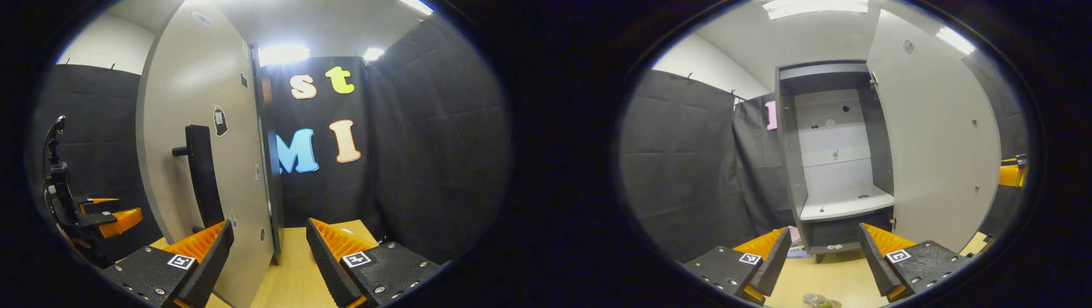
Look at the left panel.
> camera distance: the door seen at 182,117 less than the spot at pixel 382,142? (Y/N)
Y
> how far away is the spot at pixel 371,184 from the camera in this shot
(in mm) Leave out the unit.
834
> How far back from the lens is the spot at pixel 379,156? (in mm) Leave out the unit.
809
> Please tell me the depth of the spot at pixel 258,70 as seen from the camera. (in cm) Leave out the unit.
41.9
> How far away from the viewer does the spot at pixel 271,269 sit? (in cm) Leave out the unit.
45.1
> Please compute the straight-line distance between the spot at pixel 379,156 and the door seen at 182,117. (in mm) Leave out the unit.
1000
